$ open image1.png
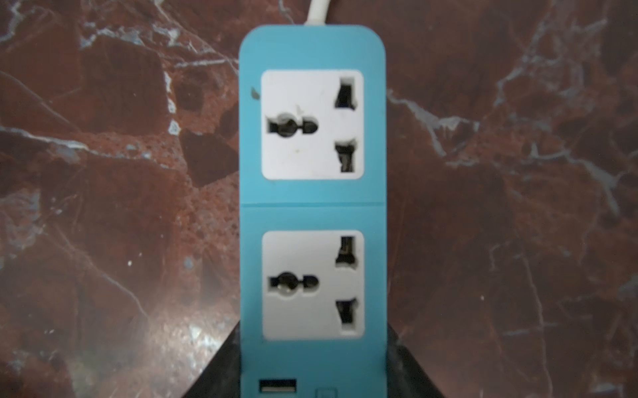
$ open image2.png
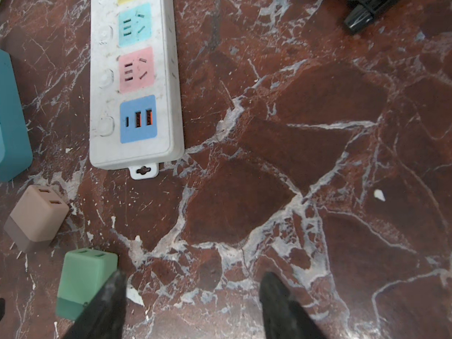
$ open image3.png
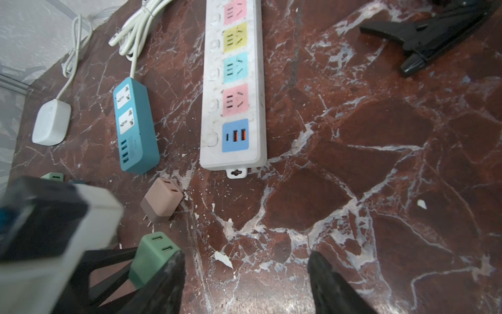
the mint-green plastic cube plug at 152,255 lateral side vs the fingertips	Left
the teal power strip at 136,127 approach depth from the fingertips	21 cm
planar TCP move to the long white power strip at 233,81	Left 1 cm, up 7 cm
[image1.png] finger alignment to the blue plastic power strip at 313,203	Right 0 cm, up 5 cm
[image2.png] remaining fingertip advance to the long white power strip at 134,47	17 cm
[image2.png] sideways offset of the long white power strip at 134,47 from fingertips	Left 5 cm
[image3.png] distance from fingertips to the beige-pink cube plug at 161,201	18 cm
